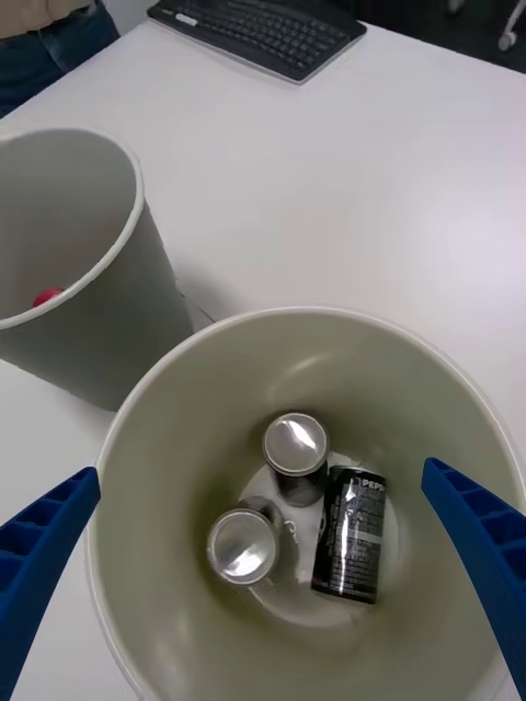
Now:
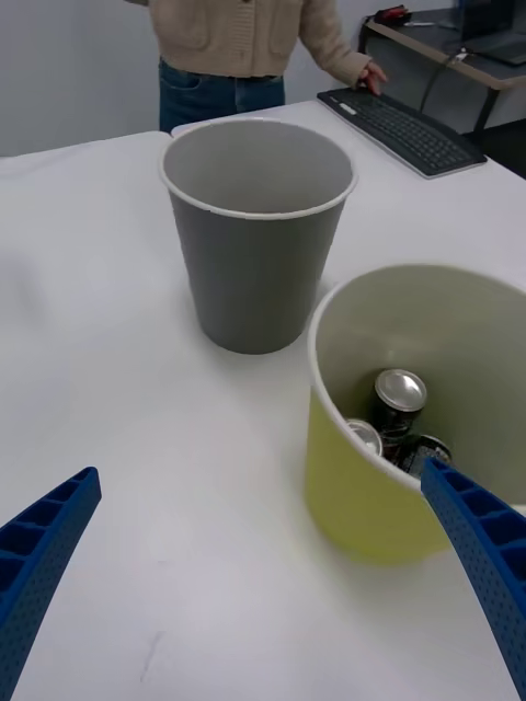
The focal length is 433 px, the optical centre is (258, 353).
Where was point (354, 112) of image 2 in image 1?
[194, 21]
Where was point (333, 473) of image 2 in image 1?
[201, 650]
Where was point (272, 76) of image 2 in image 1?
[82, 8]
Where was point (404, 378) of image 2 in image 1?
[292, 426]
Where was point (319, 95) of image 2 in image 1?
[150, 12]
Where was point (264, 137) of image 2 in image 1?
[32, 157]
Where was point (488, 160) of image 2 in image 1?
[367, 29]
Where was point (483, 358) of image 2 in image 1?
[372, 389]
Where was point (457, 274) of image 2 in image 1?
[291, 315]
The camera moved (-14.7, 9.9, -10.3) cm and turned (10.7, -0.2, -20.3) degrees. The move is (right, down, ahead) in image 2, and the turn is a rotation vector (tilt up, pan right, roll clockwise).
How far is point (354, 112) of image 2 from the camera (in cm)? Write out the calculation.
Match in image 1: (194, 21)
Lens distortion: too large to triangulate
Depth by eye: about 101.1 cm
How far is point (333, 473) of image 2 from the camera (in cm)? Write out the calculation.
Match in image 1: (201, 650)
Lens distortion: small
Without the rotation = (201, 650) rotated by (-10.7, 0.2, 20.3) degrees = (63, 739)
Parallax in x = 63 - 333 = -270 px
Pixels from centre = 63 - 258 = -195 px
Depth = (focal length * move right - pixels from centre * move ahead) / parallax = (433 * (-14.7) - (-195) * (-10.3)) / (-270) = (-6365.1 - 2008.5) / (-270) = -8373.6 / (-270) = 31.0 cm
